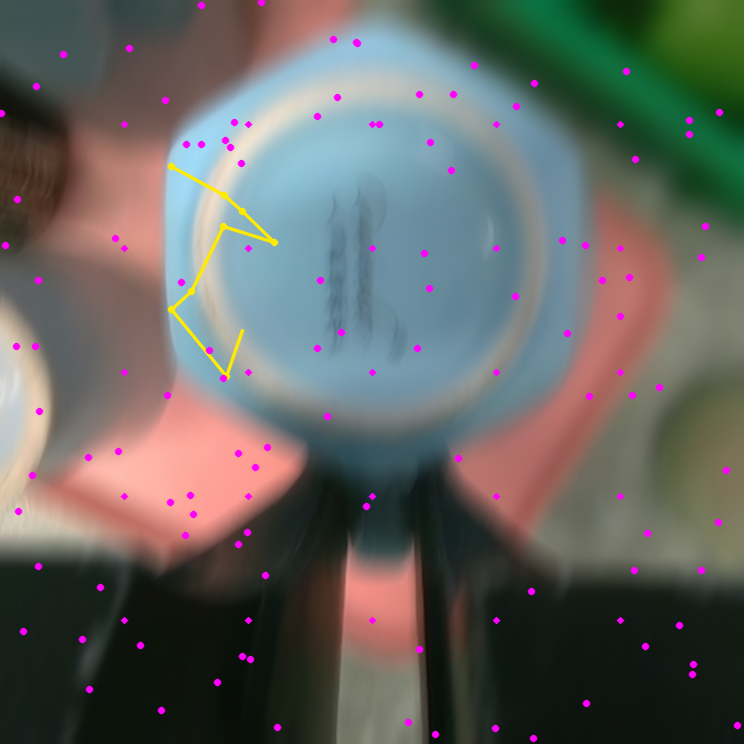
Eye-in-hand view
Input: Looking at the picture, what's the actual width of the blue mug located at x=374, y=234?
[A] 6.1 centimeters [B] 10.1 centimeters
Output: A
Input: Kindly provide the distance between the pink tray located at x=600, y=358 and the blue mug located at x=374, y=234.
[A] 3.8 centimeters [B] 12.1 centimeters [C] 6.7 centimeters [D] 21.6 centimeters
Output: D
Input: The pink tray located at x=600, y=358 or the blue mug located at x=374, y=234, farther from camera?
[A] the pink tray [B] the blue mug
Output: A
